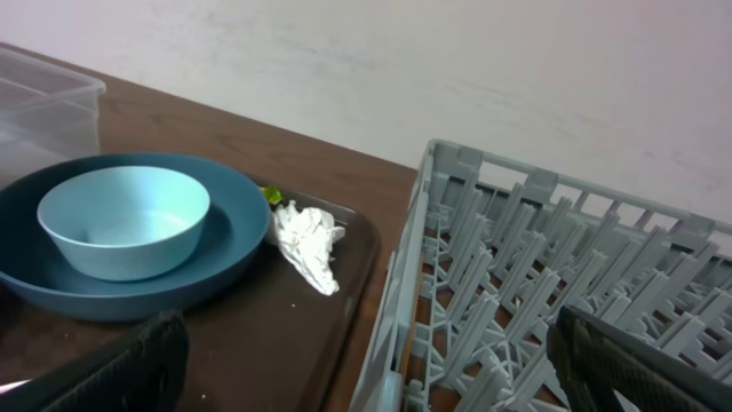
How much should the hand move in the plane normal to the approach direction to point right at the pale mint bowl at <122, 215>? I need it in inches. 8.8in left, 3.2in down.
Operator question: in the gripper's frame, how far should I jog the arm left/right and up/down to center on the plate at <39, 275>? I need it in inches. 9.4in left, 3.5in down.
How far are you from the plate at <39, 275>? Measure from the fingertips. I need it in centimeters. 29.5cm.
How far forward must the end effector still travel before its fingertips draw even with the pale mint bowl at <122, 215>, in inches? 9.2in.
